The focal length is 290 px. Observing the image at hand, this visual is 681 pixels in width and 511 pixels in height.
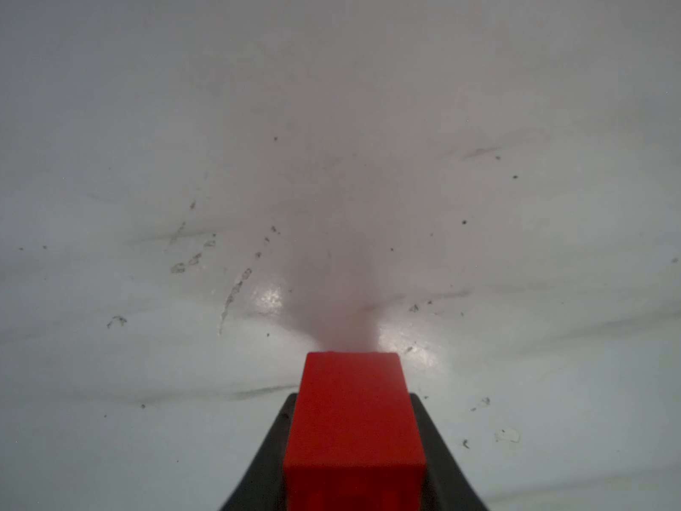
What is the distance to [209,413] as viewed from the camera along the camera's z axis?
133 millimetres

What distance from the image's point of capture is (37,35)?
90mm

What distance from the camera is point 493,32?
0.284 feet

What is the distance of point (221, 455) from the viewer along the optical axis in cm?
14.0

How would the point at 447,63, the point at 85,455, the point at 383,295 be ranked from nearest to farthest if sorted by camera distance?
the point at 447,63
the point at 383,295
the point at 85,455

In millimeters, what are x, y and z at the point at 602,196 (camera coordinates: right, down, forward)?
(98, -21, 101)

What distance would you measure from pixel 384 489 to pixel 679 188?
142mm

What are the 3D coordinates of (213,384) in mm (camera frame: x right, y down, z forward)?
(-54, 52, 128)

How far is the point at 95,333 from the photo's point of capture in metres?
0.12

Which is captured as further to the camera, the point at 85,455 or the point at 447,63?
the point at 85,455

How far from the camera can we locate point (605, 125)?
9.3 cm

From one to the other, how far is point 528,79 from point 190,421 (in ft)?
0.60

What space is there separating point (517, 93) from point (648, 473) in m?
0.20

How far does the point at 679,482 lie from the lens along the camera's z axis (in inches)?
5.73

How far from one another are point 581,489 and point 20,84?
28.7 cm

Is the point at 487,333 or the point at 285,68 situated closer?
the point at 285,68

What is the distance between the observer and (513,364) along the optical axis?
124 millimetres
